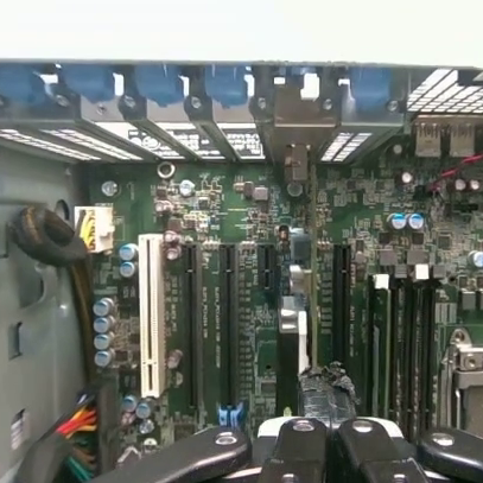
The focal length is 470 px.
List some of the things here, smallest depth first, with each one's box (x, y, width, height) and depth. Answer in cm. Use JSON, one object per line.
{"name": "white expansion slot", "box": [138, 234, 28, 164], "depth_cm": 24.4}
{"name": "blue capacitor", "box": [119, 261, 17, 17], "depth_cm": 24.8}
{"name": "blue capacitor", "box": [119, 243, 19, 18], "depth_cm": 24.8}
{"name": "blue capacitor", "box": [93, 316, 22, 17], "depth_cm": 24.9}
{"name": "blue capacitor", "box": [94, 350, 19, 18], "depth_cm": 24.9}
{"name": "blue capacitor", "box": [94, 333, 18, 17], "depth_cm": 24.9}
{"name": "blue capacitor", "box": [388, 214, 20, 16], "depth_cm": 25.1}
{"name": "blue capacitor", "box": [407, 214, 18, 16], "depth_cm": 25.1}
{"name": "blue capacitor", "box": [121, 395, 17, 18], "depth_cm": 25.2}
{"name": "blue capacitor", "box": [134, 401, 18, 18], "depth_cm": 25.3}
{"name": "black RAM slot", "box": [258, 243, 21, 58], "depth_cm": 25.4}
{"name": "black RAM slot", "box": [332, 244, 19, 126], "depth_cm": 25.4}
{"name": "black RAM slot", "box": [183, 244, 21, 164], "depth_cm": 25.4}
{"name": "black RAM slot", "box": [218, 244, 22, 162], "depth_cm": 25.6}
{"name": "black RAM slot", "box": [419, 281, 17, 152], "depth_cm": 25.8}
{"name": "black RAM slot", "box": [403, 281, 17, 160], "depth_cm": 25.9}

